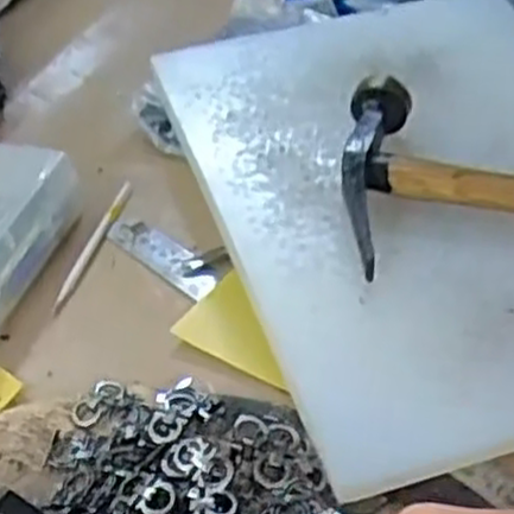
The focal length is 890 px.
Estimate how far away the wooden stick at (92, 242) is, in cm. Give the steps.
Opposite edges: (131, 184), (52, 312)
Physical span ~ 9.5 cm
Span in pixels = sqrt((131 - 52)**2 + (312 - 184)**2) = 150 px
Distance from the camera = focal length * physical span / span in pixels = 890 * 9.5 / 150 = 56.4 cm
